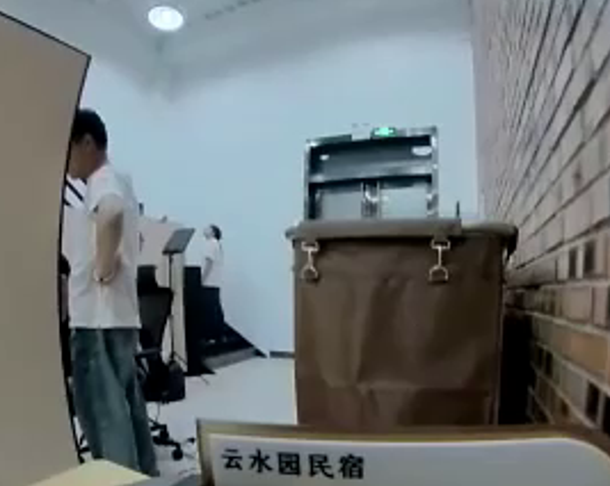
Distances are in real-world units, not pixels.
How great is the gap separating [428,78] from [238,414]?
4.54 meters

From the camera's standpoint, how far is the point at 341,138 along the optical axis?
4.83 m

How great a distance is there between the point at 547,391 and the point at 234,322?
515.3 cm

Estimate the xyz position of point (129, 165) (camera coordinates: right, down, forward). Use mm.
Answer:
(-2811, -1268, 5688)

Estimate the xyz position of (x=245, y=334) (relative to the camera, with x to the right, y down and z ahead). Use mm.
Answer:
(-920, 1328, 5205)

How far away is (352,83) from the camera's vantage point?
191.27 inches

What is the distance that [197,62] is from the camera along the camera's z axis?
611.3cm

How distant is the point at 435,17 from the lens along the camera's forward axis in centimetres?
445.1

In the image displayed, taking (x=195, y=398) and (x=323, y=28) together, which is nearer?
(x=195, y=398)

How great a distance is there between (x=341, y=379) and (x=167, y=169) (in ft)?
20.41

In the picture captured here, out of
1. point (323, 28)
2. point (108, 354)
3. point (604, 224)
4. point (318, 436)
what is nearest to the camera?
point (318, 436)

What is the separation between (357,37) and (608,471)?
227.49 inches

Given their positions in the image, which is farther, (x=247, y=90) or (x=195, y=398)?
(x=247, y=90)

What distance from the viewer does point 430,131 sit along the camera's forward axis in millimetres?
4309

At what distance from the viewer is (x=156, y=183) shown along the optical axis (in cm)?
606.7

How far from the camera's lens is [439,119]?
14.048 feet

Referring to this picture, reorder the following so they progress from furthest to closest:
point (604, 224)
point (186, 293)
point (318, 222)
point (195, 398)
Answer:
1. point (186, 293)
2. point (195, 398)
3. point (318, 222)
4. point (604, 224)

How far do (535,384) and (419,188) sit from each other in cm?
404.5

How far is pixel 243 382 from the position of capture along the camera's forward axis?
3530 mm

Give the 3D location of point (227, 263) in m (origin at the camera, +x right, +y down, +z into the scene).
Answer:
(-1.176, 0.294, 5.458)

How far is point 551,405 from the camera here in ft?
1.41

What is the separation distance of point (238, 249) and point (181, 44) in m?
4.04

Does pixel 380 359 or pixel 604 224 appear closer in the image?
pixel 604 224
